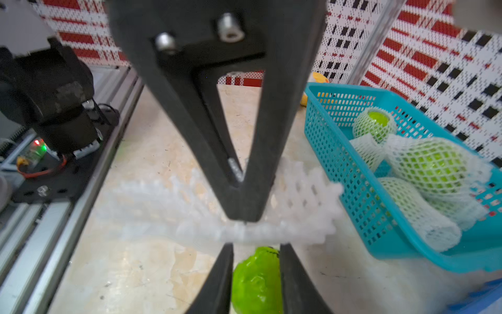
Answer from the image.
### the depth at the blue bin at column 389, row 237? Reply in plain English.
The blue bin at column 389, row 237 appears at a camera distance of 22.0 cm.

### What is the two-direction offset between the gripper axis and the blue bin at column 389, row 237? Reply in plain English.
The sideways and vertical offset from the gripper's axis to the blue bin at column 389, row 237 is 17.0 cm to the right and 9.7 cm down.

